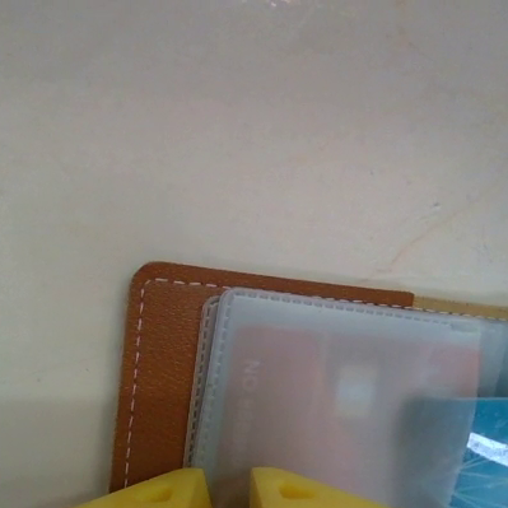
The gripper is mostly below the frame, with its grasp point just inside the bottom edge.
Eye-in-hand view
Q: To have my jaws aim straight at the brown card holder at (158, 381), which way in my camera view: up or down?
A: up
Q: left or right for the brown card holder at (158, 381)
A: left
